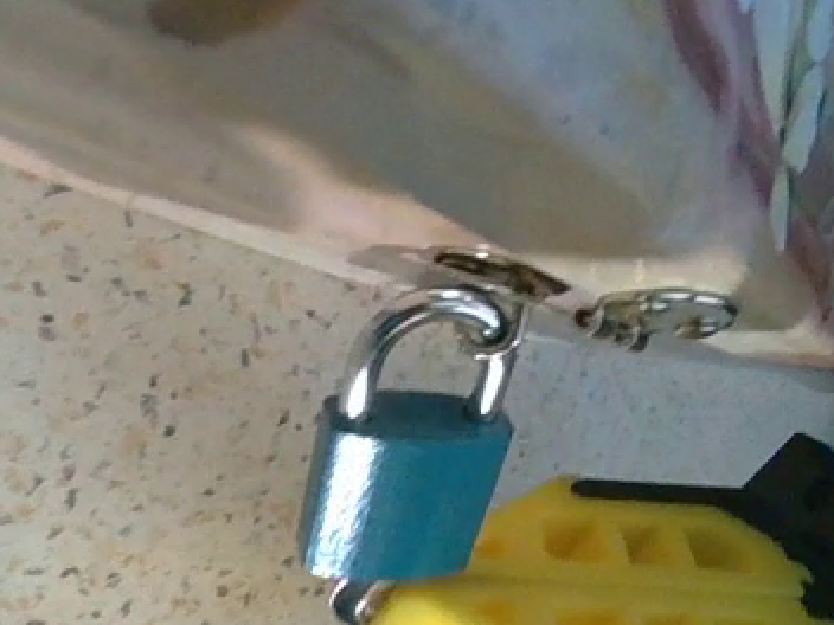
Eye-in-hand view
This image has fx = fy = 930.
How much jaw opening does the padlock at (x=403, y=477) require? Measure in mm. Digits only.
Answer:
25
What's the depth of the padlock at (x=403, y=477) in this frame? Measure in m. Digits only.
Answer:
0.114
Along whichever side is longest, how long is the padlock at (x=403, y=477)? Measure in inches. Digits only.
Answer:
1.5
